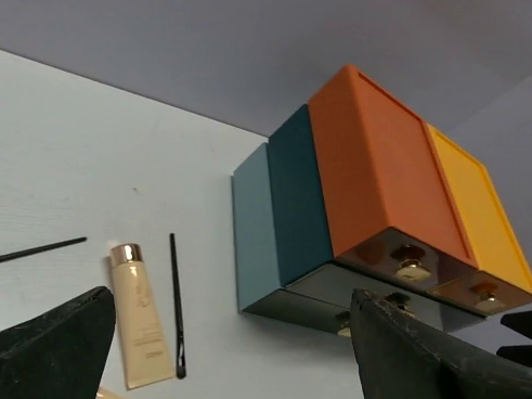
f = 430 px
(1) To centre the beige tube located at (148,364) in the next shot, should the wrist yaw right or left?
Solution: left
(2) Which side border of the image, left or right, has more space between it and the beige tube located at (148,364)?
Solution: right
